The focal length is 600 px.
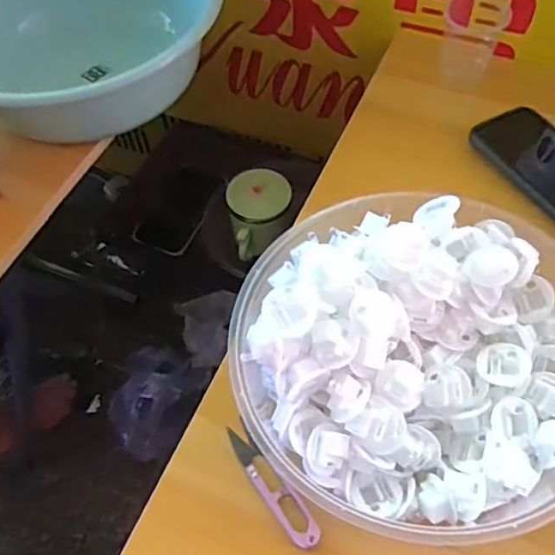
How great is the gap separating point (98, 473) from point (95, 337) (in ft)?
0.734

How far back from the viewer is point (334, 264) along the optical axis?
15.73 inches

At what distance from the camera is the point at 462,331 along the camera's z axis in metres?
0.401

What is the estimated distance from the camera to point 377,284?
0.399 metres

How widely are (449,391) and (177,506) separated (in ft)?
0.698

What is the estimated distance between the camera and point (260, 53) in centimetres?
79.6

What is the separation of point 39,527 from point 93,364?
267 mm

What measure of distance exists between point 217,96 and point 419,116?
0.303m

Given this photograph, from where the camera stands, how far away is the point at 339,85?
785mm

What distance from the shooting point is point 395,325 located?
38.4 centimetres

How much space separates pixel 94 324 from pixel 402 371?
73.0 cm

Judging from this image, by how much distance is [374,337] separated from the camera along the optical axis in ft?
1.251

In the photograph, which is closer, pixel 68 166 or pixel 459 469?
pixel 459 469

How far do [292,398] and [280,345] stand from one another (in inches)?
1.39

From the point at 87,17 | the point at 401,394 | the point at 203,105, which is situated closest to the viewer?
the point at 401,394

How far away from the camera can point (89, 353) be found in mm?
1006

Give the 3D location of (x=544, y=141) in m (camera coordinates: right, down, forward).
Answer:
(0.274, -0.139, 0.623)

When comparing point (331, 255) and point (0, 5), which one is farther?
point (0, 5)

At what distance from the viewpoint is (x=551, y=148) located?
613mm

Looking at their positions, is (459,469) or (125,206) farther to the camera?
(125,206)

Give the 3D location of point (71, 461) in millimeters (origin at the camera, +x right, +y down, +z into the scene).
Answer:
(-334, 298, 963)

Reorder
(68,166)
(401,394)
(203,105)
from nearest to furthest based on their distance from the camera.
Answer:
1. (401,394)
2. (68,166)
3. (203,105)

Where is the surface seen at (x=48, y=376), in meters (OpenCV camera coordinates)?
(-0.364, 0.158, 0.950)
